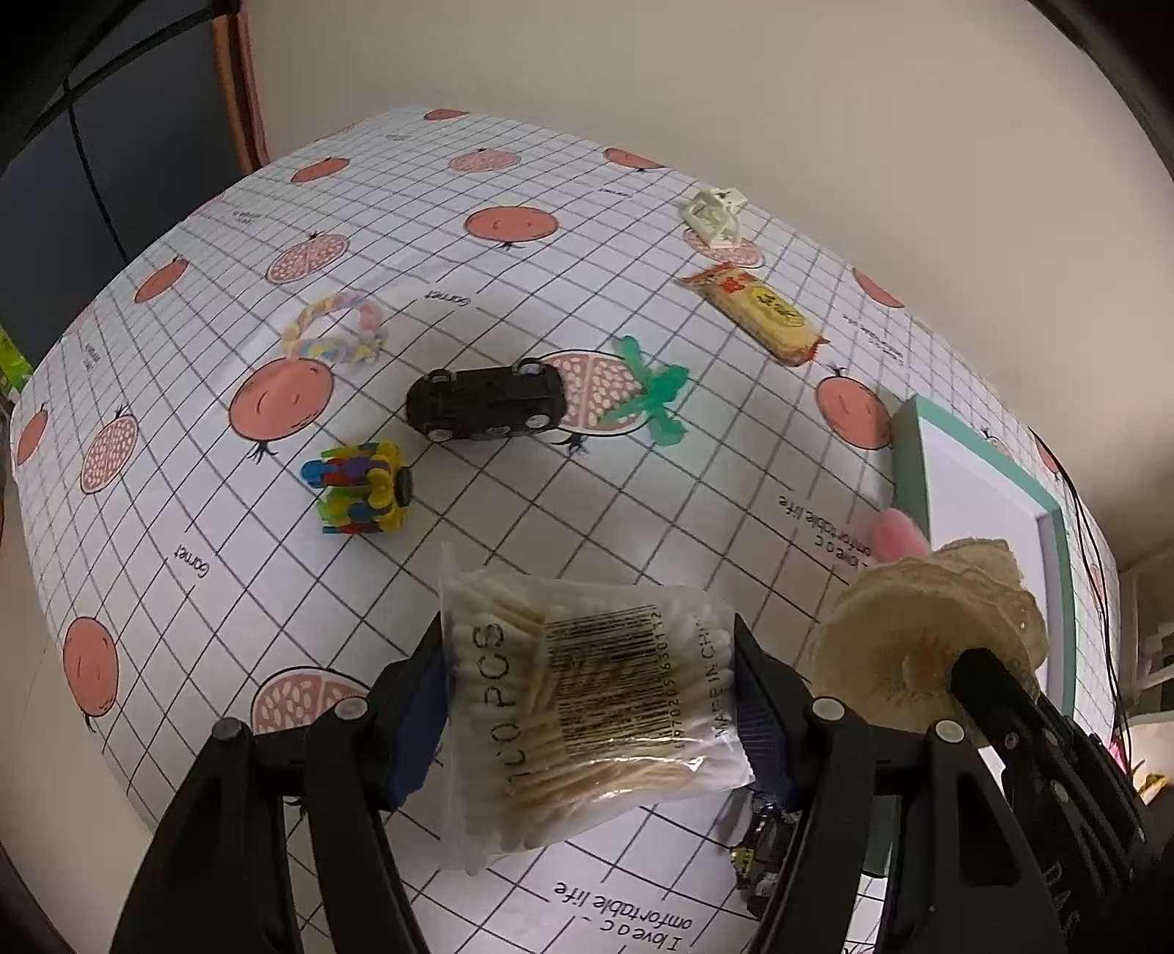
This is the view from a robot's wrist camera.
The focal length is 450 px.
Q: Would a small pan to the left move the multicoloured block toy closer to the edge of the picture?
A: no
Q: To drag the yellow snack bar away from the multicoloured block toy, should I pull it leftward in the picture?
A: no
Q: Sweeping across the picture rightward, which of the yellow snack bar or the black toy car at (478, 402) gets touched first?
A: the black toy car
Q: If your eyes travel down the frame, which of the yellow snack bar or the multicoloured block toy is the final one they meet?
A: the multicoloured block toy
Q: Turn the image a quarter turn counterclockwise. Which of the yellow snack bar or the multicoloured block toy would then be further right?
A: the multicoloured block toy
